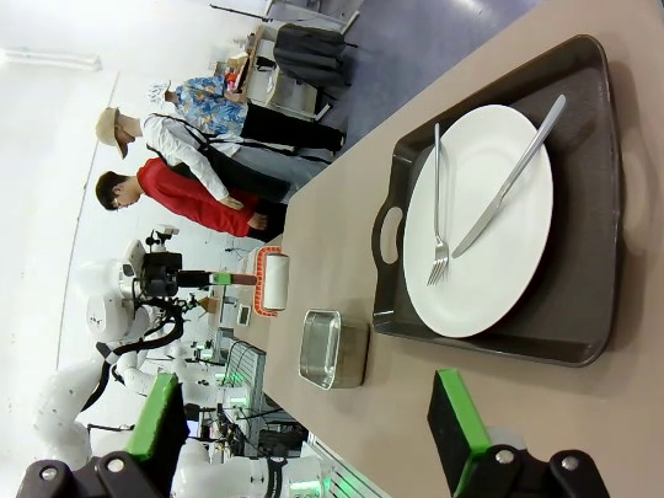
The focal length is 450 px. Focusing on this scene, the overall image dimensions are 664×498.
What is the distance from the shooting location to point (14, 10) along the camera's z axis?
119.43 inches

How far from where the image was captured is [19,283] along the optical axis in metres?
3.530

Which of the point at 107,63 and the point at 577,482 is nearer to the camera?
the point at 577,482

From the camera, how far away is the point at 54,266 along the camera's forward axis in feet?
12.042

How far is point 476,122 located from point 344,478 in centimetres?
85.7

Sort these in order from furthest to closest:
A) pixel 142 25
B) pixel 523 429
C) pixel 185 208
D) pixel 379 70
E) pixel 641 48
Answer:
pixel 142 25 → pixel 379 70 → pixel 185 208 → pixel 523 429 → pixel 641 48

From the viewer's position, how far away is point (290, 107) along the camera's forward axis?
458.8cm

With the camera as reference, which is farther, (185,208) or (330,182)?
(185,208)

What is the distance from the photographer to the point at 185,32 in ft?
12.774

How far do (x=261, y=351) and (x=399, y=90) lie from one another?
1874 millimetres

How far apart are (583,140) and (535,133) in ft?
0.167

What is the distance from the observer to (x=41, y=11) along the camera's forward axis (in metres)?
3.170

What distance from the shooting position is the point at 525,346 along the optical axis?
0.377 m

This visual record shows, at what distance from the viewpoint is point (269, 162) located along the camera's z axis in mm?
2328

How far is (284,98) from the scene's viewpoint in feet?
14.975

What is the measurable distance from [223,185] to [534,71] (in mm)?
1870

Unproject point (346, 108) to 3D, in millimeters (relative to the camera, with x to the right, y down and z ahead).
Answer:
(130, -1236, 3813)

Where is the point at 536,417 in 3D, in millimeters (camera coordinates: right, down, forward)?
(185, 149, 353)

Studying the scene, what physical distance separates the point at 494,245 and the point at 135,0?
428.0cm

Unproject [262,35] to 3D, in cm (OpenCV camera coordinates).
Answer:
(-66.0, -208.9, 398.1)

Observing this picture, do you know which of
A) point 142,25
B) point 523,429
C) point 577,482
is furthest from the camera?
point 142,25

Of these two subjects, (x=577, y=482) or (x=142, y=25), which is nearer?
(x=577, y=482)

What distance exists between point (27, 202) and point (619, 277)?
179.24 inches
